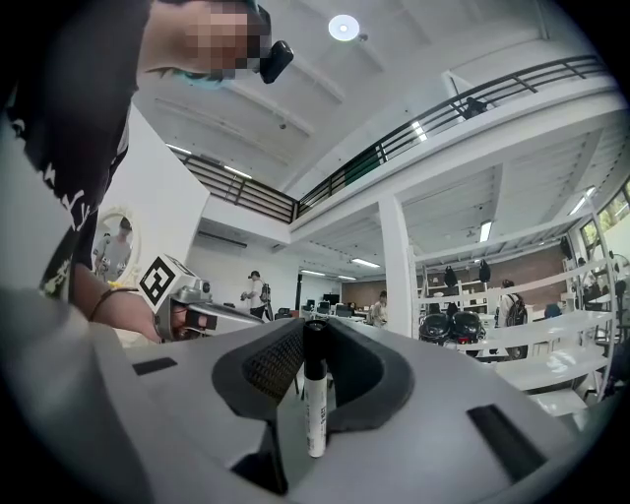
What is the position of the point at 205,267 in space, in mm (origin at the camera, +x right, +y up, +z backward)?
(-2822, -459, -3333)

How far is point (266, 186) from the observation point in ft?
11.655

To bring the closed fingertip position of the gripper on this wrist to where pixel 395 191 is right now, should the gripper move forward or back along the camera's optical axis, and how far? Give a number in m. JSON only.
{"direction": "forward", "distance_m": 1.476}

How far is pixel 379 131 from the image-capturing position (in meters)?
3.185

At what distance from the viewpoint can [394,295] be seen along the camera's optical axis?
1343mm

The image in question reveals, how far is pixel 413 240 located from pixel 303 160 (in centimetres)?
393.8

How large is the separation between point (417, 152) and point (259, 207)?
10.507 ft

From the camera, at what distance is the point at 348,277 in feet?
18.843

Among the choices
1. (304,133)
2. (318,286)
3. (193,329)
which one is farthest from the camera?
(318,286)

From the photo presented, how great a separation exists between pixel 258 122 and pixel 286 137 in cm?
103.3

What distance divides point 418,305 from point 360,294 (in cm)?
463.6

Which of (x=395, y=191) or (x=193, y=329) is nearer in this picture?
(x=193, y=329)

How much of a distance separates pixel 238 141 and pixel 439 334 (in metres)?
6.829

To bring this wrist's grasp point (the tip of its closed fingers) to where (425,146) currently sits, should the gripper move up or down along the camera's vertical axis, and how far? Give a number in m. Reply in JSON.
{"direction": "up", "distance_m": 1.191}

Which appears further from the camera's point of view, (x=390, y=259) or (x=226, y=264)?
(x=226, y=264)

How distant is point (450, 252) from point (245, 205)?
143.02 inches

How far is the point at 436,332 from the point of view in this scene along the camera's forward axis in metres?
1.028

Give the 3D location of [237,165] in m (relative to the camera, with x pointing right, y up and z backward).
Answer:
(-3.201, 3.485, -5.330)

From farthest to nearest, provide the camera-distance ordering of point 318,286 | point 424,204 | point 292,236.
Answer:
1. point 318,286
2. point 292,236
3. point 424,204

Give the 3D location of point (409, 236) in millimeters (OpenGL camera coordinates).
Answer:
(2198, 297, -3131)

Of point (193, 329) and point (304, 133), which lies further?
point (304, 133)

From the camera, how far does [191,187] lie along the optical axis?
1155 mm

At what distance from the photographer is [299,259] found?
5169 mm

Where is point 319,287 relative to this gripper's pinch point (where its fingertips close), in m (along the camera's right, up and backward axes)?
(0.194, -1.461, -5.639)

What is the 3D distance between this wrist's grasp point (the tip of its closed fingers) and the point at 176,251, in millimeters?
1471

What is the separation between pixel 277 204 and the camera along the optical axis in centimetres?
365.0

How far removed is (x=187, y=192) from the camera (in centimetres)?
112.0
